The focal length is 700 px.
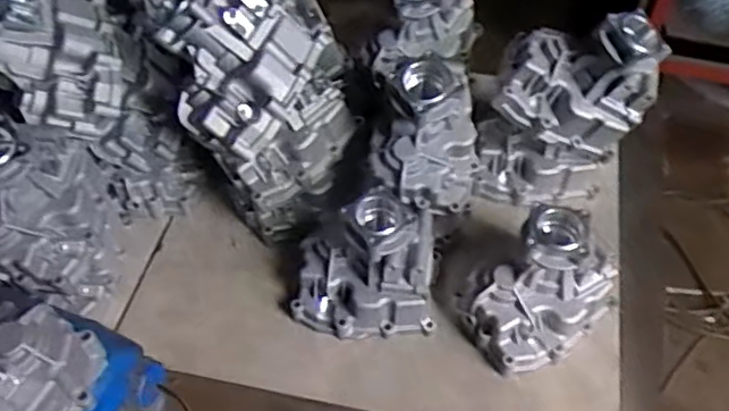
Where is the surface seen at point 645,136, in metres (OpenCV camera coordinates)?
(0.533, -0.130, 1.336)

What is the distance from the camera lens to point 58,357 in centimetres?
78.5

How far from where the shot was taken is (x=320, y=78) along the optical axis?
1109 mm

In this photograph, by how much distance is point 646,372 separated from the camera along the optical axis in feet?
3.943

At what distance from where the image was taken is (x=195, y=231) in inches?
50.38

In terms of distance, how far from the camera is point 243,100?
1.044 m

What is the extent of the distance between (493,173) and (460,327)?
1.027 feet

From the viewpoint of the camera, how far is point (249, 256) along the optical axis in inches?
48.38

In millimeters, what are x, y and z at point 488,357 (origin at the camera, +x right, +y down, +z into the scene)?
(192, 234, 1094)

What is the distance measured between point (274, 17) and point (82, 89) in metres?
0.315

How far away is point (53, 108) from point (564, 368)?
0.878 m

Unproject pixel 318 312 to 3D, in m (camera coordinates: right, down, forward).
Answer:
(-0.075, 0.173, 1.137)

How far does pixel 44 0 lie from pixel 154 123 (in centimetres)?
24.8

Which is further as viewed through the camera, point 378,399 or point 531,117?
point 531,117

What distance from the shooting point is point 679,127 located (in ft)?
6.212

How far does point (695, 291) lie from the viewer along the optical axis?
65.74 inches

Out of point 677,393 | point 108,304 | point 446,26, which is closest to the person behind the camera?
point 108,304

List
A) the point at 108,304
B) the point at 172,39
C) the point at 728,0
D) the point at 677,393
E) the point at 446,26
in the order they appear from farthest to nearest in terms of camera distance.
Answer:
the point at 728,0 → the point at 677,393 → the point at 446,26 → the point at 108,304 → the point at 172,39

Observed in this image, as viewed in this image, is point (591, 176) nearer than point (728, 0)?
Yes

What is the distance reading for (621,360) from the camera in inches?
44.69

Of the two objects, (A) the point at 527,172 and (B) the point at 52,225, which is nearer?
(B) the point at 52,225

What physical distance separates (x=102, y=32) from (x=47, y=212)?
297 millimetres

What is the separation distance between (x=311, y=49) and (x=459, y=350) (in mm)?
520
